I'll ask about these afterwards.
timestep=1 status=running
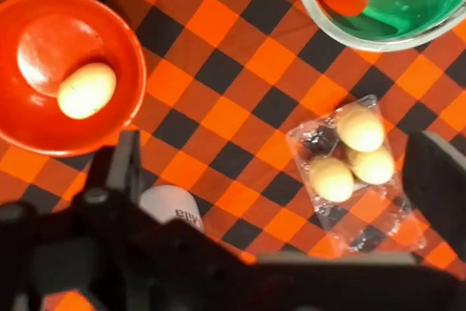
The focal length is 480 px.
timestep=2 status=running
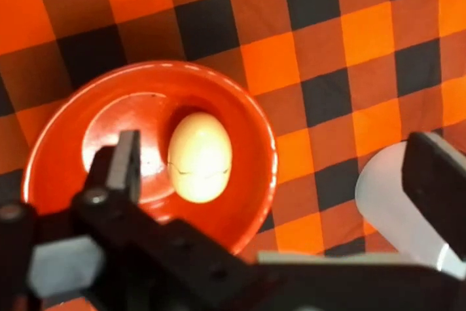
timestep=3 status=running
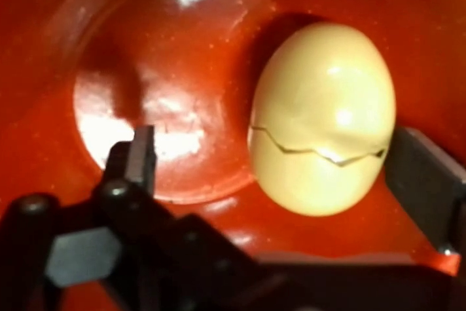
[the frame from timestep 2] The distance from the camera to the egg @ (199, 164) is 31.9 centimeters.
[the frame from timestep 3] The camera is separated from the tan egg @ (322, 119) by 14.0 centimeters.
